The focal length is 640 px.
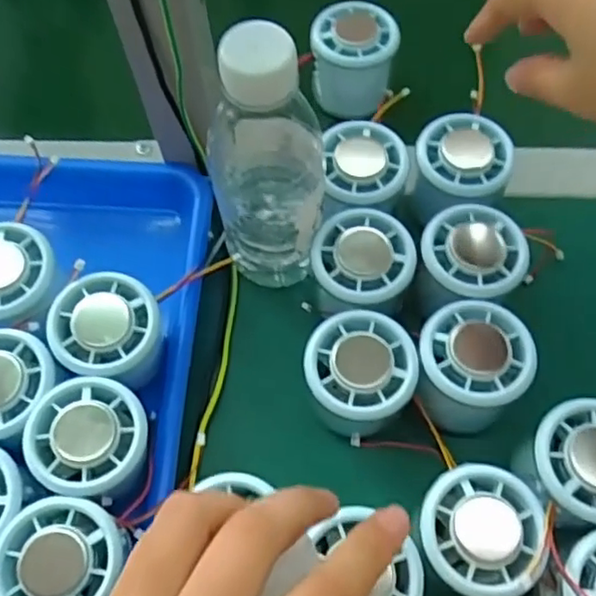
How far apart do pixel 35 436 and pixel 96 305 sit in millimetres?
70

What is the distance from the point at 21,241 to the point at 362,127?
207 millimetres

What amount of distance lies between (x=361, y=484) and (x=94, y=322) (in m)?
0.184

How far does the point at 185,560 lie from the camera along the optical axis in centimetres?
20.1

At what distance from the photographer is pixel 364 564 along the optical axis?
0.206 meters

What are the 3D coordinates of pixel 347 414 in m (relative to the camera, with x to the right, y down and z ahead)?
(0.025, 0.058, 0.318)

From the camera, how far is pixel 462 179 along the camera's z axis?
1.216 ft

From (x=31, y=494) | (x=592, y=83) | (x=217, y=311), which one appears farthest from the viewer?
(x=217, y=311)

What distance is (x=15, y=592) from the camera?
0.939ft

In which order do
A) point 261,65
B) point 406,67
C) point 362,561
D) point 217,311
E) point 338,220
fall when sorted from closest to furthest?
point 362,561
point 261,65
point 338,220
point 217,311
point 406,67

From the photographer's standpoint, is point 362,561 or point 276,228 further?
point 276,228

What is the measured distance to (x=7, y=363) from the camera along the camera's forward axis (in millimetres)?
323

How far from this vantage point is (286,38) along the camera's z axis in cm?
25.8

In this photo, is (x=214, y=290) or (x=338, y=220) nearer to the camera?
(x=338, y=220)

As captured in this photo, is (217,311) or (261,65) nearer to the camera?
(261,65)

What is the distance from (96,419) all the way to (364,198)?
0.189 metres

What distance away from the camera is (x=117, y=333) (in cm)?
33.2

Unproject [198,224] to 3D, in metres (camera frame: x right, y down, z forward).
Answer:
(-0.062, -0.046, 0.398)

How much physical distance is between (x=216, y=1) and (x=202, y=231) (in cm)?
43.8

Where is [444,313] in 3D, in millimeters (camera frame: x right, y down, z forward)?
(77, 8, 334)

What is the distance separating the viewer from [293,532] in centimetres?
20.7

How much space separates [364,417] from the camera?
318 mm

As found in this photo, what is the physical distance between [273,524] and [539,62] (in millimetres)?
216
